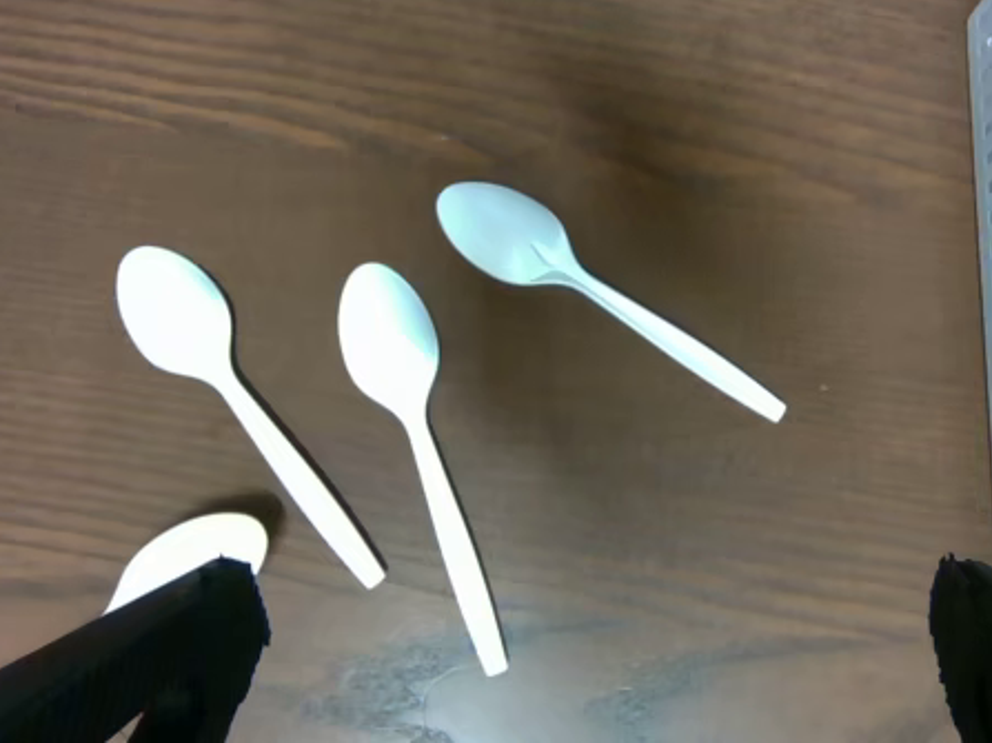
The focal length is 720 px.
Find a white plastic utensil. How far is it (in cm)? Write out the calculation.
Pixel: (216, 535)
Edges: (122, 573), (266, 534)
Size in the image = sqrt((266 - 122)^2 + (573 - 534)^2) = 149 px
True size: about 5.6 cm
Distance = focal length * true size / size in the image = 720 * 5.6 / 149 = 27.1 cm
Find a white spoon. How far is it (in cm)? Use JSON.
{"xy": [502, 229], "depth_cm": 30.0}
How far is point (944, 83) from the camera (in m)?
0.330
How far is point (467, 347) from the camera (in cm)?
29.3
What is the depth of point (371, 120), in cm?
30.9
